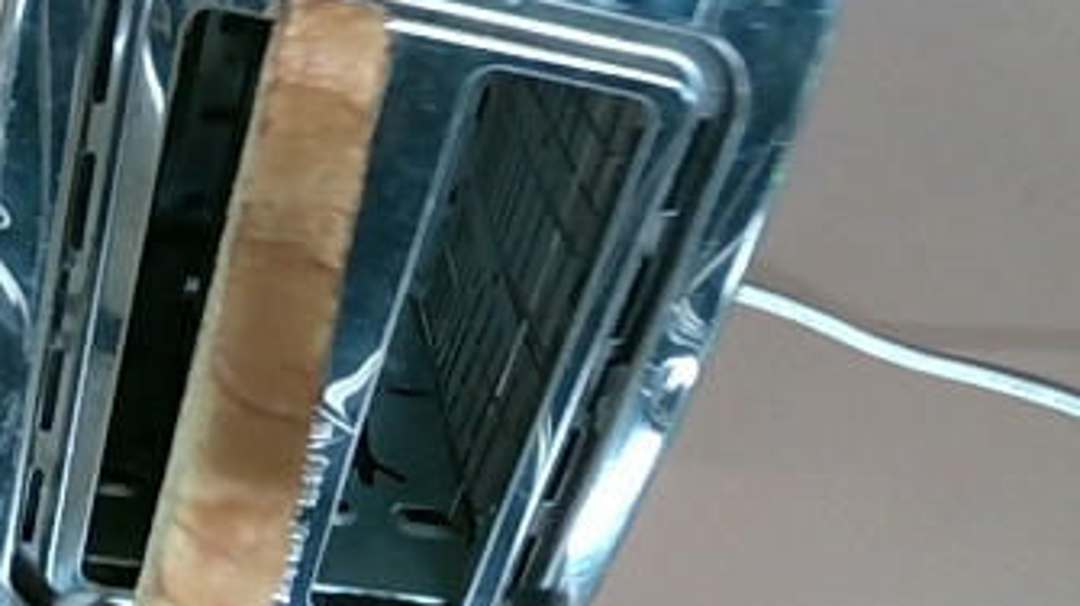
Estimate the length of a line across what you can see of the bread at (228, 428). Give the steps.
True size ≈ 1.9 cm
Edges: (181, 417), (306, 447)
Size in the image = sqrt((306 - 181)^2 + (447 - 417)^2) = 129 px
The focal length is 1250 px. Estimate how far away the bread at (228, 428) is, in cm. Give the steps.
Distance = focal length * true size / size in the image = 1250 * 1.9 / 129 = 18.4 cm
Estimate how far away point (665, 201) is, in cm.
24.2
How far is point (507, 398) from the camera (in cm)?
27.9
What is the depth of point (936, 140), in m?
0.450
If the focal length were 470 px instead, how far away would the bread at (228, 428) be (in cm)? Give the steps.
Distance = focal length * true size / size in the image = 470 * 1.9 / 129 = 6.9 cm
